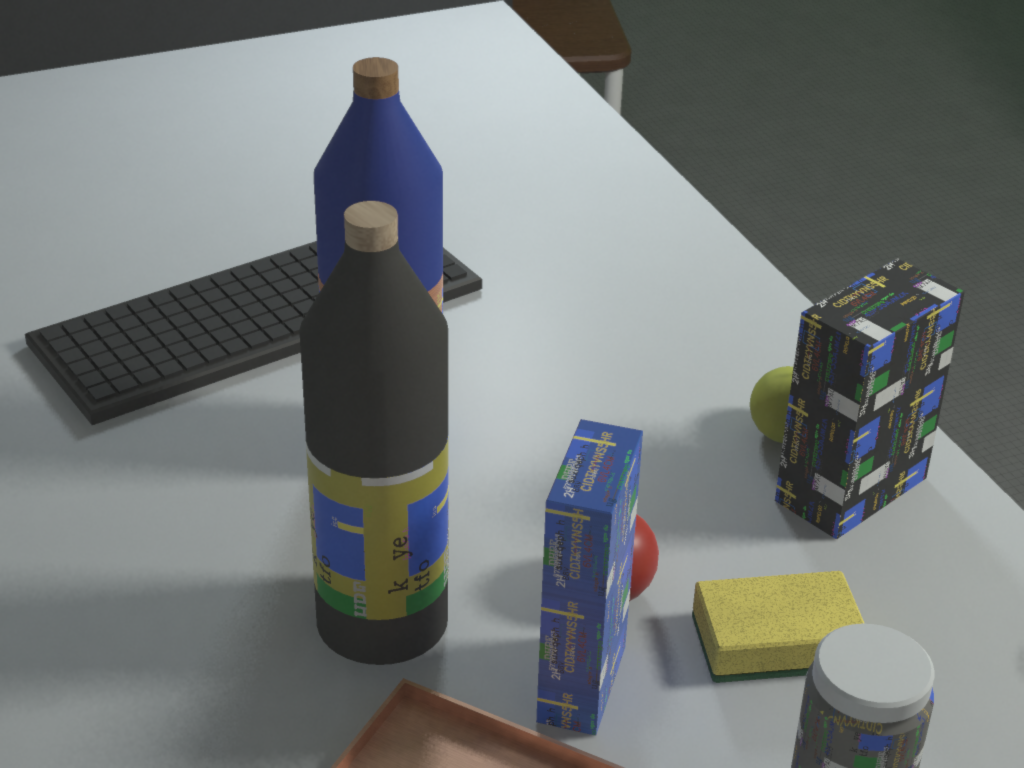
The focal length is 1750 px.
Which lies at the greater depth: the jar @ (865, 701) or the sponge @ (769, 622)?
sponge

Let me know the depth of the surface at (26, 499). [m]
1.26

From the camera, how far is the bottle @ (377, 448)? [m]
1.03

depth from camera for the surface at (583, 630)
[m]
1.04

